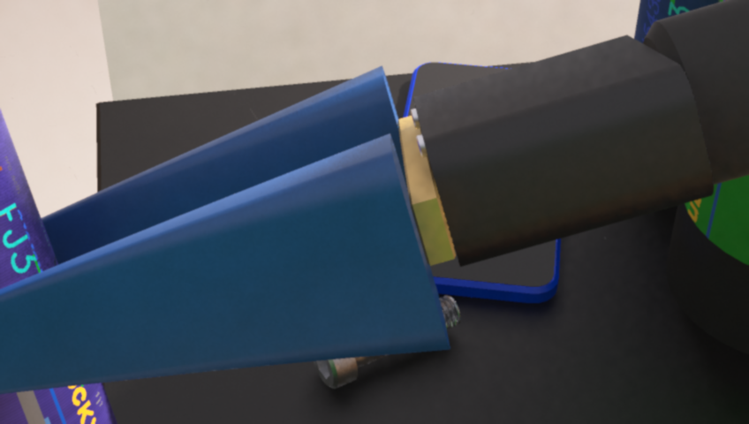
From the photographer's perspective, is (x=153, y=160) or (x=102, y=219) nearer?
(x=102, y=219)

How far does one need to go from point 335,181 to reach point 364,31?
2.162ft

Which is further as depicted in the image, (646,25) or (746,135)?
(646,25)

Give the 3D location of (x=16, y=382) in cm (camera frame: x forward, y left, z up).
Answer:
(26.9, 7.5, -3.6)

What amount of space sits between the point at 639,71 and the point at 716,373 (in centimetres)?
21.7

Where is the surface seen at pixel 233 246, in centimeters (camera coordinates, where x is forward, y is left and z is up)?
(25.0, 2.7, -0.7)

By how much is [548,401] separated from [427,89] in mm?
181

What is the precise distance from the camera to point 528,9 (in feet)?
2.957

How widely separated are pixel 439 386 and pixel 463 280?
0.157 feet

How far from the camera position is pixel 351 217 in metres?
0.241

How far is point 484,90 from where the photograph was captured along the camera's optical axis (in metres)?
0.305

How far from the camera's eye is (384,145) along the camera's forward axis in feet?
0.816

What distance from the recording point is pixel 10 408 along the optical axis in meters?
0.289

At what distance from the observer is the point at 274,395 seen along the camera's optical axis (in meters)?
0.451

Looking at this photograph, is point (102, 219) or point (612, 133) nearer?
point (612, 133)

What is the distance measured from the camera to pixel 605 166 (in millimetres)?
267

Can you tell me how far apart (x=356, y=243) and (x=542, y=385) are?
0.228m

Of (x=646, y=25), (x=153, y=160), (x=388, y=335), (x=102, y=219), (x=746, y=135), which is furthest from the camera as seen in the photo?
(x=153, y=160)

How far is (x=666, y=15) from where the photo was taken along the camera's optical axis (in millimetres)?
497

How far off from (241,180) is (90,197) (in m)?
0.041

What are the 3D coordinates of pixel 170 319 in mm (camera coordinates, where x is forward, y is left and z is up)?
(258, 41, -22)

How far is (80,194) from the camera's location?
1.777 m

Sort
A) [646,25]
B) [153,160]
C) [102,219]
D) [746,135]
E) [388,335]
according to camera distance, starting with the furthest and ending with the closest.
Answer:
[153,160]
[646,25]
[102,219]
[746,135]
[388,335]
